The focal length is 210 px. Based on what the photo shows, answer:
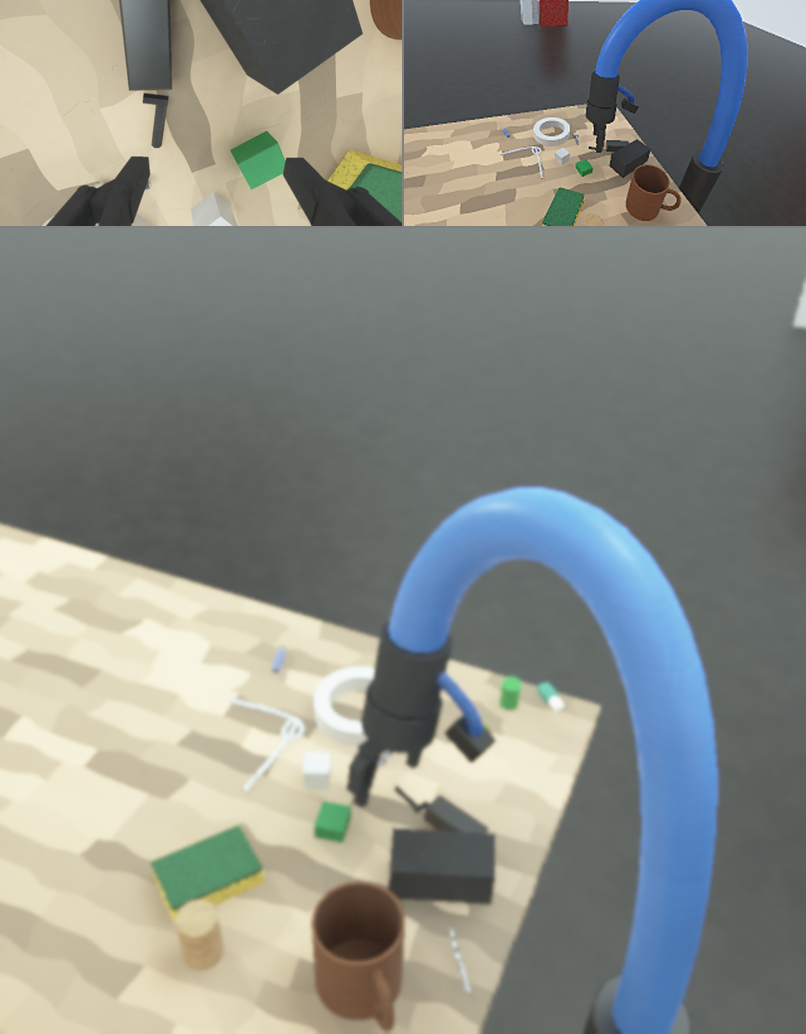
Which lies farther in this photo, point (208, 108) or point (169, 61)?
point (208, 108)

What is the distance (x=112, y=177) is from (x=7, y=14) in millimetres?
129

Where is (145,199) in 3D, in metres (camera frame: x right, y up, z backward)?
(-0.050, -0.078, -0.190)

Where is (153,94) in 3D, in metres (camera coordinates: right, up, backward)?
(-0.033, 0.013, -0.149)

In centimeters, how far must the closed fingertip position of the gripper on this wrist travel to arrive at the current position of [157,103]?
6.2

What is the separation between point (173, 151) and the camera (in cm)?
17.6

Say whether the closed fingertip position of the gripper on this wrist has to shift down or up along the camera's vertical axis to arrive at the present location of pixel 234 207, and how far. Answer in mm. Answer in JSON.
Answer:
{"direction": "down", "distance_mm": 65}

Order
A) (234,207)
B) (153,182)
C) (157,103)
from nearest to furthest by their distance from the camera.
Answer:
1. (157,103)
2. (153,182)
3. (234,207)

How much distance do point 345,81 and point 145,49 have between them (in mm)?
163

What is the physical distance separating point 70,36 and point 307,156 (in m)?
0.216

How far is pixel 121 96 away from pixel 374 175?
223mm

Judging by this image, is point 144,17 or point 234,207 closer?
point 144,17

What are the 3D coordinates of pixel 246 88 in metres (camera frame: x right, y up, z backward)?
(0.035, 0.019, -0.164)

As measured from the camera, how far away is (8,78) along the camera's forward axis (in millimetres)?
134

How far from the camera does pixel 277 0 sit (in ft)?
0.317

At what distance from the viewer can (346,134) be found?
200 mm

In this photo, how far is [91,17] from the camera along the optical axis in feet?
0.422

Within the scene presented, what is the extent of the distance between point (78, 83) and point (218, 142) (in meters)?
0.113

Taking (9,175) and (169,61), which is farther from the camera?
(9,175)

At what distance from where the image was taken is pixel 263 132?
182 millimetres

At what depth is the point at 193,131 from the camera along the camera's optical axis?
171 mm

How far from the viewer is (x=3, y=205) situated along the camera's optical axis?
0.169 metres

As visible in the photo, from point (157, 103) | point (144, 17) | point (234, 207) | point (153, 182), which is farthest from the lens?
point (234, 207)

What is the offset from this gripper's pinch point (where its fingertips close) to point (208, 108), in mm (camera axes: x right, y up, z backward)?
(-3, 33, -47)

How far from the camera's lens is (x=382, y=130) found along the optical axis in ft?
0.674

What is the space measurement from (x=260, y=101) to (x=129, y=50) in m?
0.106

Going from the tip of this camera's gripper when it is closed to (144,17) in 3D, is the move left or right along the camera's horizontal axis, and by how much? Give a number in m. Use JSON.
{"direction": "left", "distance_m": 0.038}
